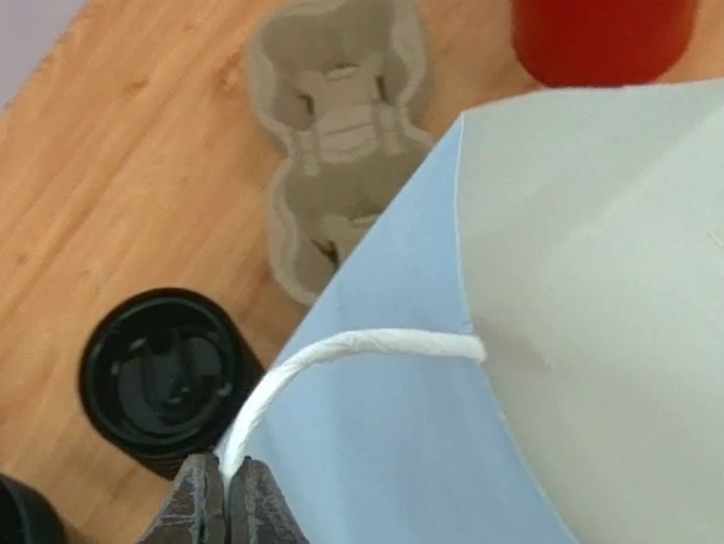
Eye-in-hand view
A straight line from the takeout coffee at (168, 378) to point (184, 148) would be 20.7 cm long.
Of point (0, 345) and the takeout coffee at (168, 378), the one sitting further away is point (0, 345).
Point (162, 538) appears at a camera distance of 10.2 cm.
In camera coordinates, point (184, 148) has a depth of 63.9 cm.
Between point (273, 512) and point (23, 428), the lens is nearest to point (273, 512).
The distance from the camera to point (198, 116) exceeds that to point (87, 450) by 9.6 cm.
